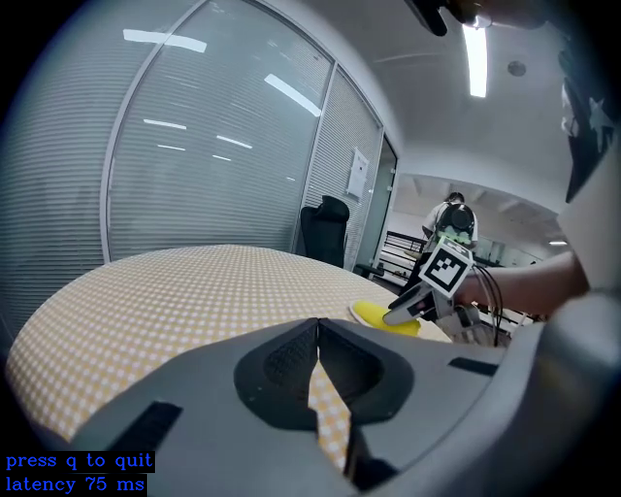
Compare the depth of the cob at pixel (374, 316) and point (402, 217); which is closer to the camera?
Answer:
the cob at pixel (374, 316)
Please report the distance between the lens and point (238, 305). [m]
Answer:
0.29 m
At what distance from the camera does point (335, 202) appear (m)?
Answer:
1.04 m
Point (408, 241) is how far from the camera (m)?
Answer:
2.53 m
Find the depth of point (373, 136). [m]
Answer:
1.44 m
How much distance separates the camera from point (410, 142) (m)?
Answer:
2.10 m
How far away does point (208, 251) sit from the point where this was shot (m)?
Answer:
0.52 m
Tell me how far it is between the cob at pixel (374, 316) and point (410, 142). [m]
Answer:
3.23 m
